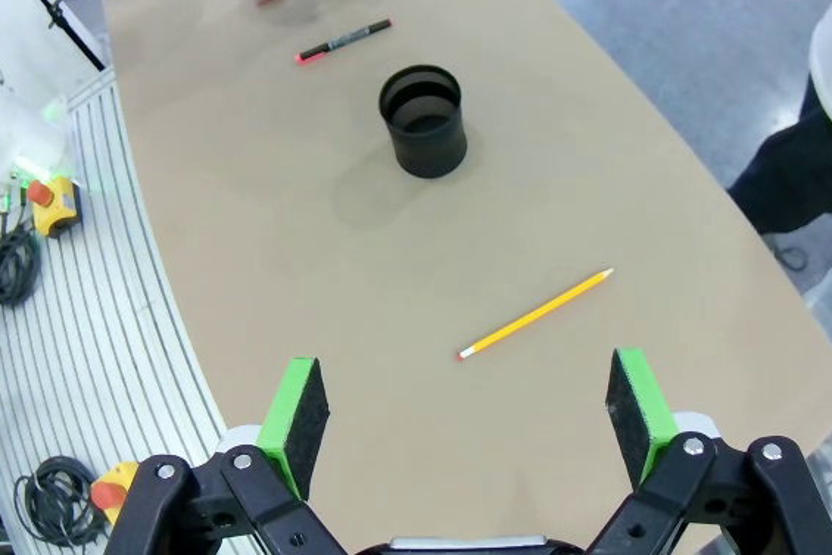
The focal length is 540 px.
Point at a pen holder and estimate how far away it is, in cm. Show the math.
Position in the image: (420, 99)
Edge pixels: (416, 67), (428, 176)
Size in pixels = sqrt((428 - 416)^2 + (176 - 67)^2) = 110 px
Actual size: about 11.8 cm
Distance = focal length * actual size / size in pixels = 540 * 11.8 / 110 = 57.9 cm
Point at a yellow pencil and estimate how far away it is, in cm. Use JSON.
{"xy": [597, 278], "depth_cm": 52.9}
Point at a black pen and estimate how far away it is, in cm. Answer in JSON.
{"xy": [315, 53], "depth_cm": 66.1}
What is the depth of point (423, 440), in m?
0.49
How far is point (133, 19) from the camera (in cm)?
73.6
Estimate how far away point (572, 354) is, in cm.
51.0
